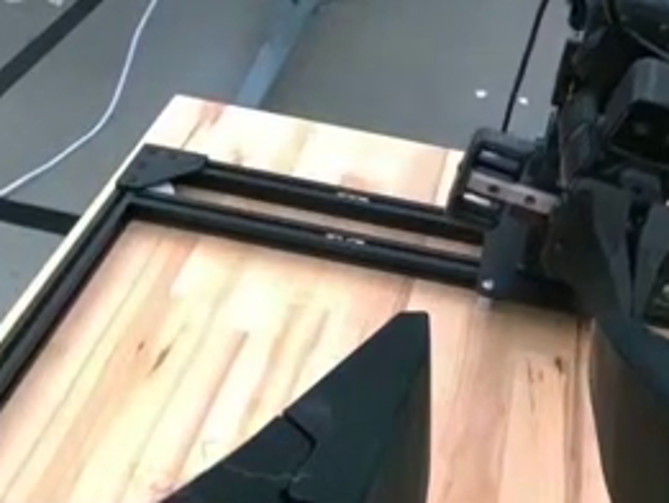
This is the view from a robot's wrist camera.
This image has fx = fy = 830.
In this image, the depth of the surface at (554,483) is roughly 560 mm.
The depth at the surface at (155,283) is 683 mm.
Relative to the camera, the surface at (557,316) is deeper than the surface at (583,478) by 108 mm.
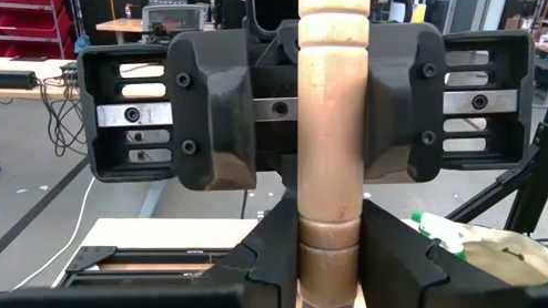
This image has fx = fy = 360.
In this image, the depth of the wooden tool handle at (331,153) is roughly 86 mm.
The depth at the surface at (4,237) is 1973 mm.
Relative to the camera, the surface at (69,82) is deeper than the surface at (209,59) by 1680 mm.
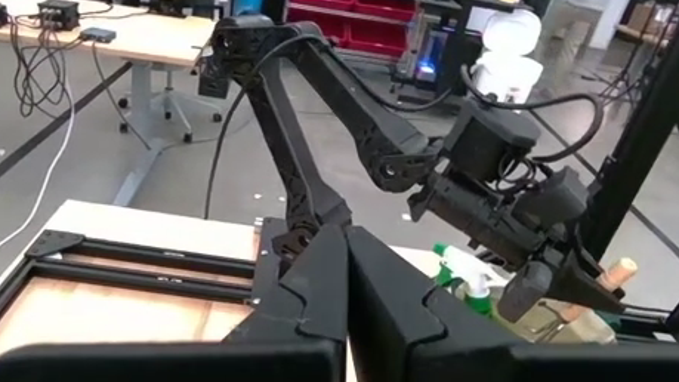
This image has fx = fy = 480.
In this image, the depth of the surface at (389,40) is roughly 4279 mm.
The depth at the green spray bottle at (460,268) is 579 mm.
Relative to the camera, the surface at (358,168) is deeper than the surface at (423,185) by 2517 mm.
